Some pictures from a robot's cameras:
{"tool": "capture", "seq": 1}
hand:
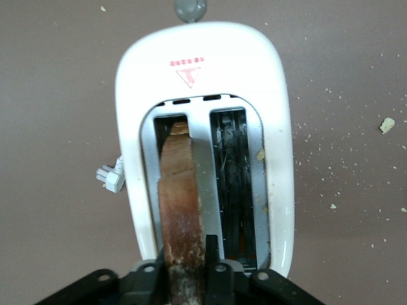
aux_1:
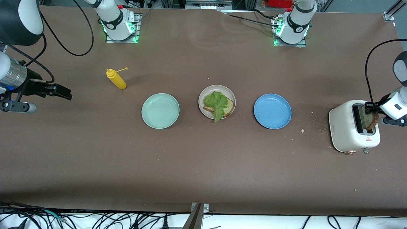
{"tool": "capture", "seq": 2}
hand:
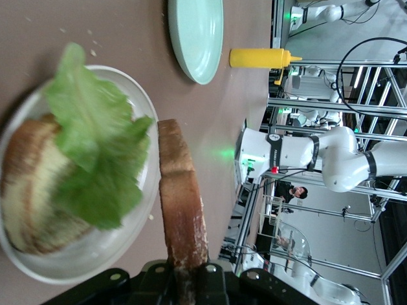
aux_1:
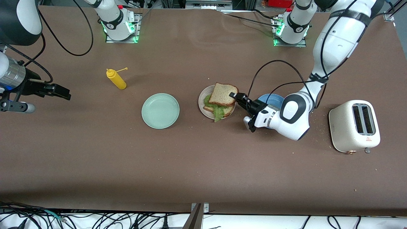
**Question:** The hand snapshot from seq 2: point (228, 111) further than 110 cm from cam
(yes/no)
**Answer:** No.

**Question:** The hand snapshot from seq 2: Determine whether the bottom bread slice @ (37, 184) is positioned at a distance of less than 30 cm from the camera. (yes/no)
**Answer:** Yes.

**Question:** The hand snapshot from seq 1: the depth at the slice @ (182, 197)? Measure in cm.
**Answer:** 11.8 cm.

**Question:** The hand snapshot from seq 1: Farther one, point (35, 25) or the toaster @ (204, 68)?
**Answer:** Point (35, 25).

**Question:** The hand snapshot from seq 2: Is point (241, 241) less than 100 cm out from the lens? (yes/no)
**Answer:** No.

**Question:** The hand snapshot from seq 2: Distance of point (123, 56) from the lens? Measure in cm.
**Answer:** 29.1 cm.

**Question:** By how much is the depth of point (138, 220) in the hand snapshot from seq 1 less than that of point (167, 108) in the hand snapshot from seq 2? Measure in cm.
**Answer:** 19.4 cm.

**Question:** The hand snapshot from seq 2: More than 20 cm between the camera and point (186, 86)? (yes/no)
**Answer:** Yes.

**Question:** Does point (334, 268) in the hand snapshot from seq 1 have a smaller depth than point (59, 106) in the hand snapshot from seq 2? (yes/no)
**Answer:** No.

